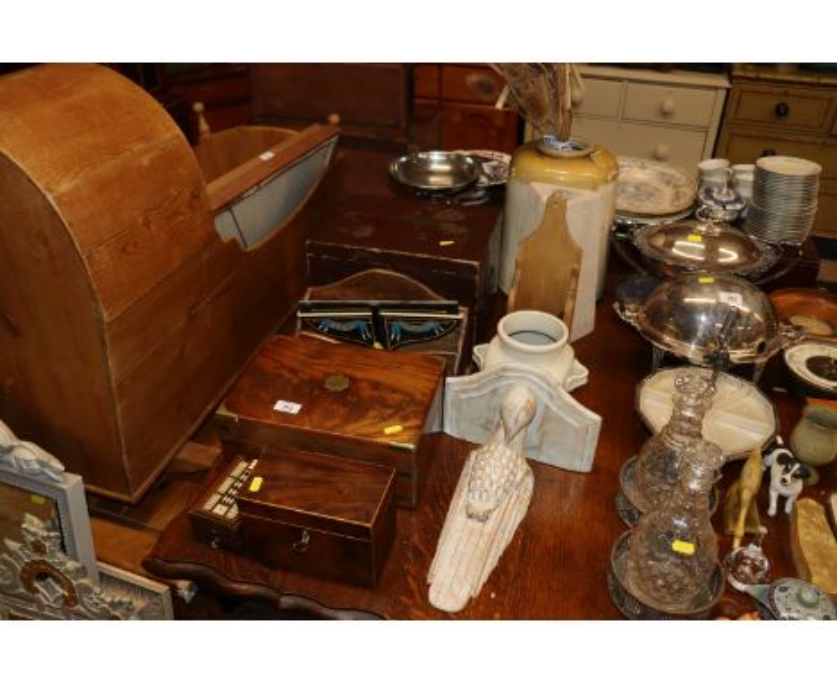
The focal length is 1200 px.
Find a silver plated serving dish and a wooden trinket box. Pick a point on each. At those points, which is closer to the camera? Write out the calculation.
Silver plated serving dish: pixel (710, 320), depth ~ 226.1 cm
Wooden trinket box: pixel (338, 404), depth ~ 204.4 cm
Comparison: 204.4 < 226.1
Closer to the camera: wooden trinket box
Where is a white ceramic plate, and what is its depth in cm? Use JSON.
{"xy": [725, 412], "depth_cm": 221.5}
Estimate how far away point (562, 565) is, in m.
1.974
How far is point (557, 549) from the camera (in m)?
2.005
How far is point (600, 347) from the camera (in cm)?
252.9
